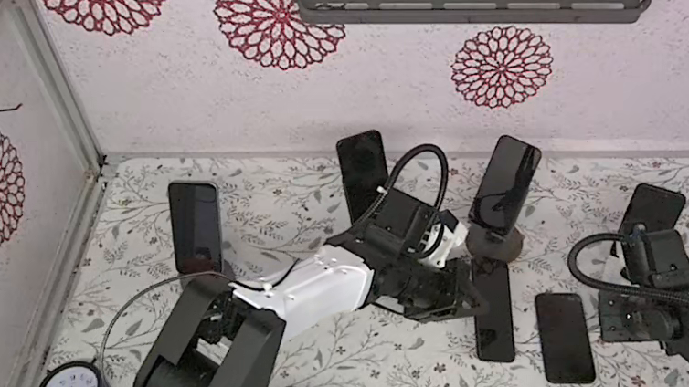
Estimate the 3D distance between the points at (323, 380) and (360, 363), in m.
0.059
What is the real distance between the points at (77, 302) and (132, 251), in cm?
11.7
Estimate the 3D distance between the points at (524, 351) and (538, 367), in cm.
3.2
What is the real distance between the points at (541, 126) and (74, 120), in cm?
82.9
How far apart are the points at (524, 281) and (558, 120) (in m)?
0.336
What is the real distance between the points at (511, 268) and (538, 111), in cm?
31.2
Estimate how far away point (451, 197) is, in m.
1.180
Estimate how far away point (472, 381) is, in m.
0.961
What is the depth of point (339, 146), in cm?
99.4
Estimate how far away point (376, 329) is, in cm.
101.5
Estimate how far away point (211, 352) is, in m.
0.987
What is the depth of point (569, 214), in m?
1.161
